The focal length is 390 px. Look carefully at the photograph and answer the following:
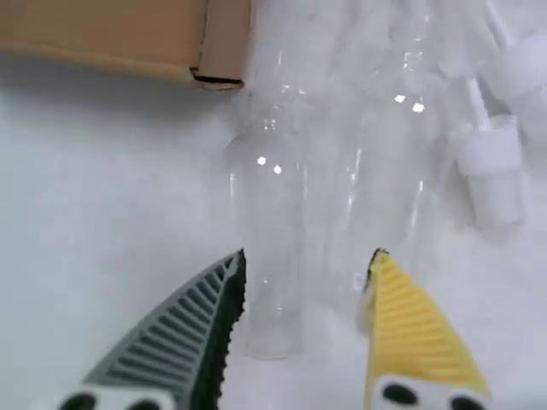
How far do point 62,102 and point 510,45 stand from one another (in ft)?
0.693

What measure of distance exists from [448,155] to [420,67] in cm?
3.9

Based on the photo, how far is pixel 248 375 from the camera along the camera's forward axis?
216 millimetres

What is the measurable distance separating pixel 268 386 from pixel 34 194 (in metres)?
0.172

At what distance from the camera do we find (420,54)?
0.159 meters

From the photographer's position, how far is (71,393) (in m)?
0.073

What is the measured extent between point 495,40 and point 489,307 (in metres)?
0.113

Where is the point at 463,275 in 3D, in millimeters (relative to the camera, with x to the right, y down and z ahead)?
(85, 31, 174)

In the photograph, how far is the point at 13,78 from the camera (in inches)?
8.21

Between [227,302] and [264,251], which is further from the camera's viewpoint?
[264,251]

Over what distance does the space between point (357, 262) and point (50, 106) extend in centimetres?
18.0

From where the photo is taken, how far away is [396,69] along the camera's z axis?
16.3cm

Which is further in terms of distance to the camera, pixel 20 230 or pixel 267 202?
pixel 20 230

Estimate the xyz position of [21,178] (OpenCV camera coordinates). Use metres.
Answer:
(-0.145, -0.016, 0.222)

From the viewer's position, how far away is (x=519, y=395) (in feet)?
0.588

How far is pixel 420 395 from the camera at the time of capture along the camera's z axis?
0.243 feet

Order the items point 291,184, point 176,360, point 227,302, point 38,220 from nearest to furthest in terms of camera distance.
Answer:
point 176,360 → point 227,302 → point 291,184 → point 38,220

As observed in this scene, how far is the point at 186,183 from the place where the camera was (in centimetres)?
19.8

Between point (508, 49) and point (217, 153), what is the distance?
13.1cm

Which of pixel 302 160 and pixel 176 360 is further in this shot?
pixel 302 160

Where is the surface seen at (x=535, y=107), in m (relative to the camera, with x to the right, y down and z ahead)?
(0.103, -0.039, 0.153)

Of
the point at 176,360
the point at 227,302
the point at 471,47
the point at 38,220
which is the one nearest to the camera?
the point at 176,360

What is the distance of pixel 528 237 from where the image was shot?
164mm
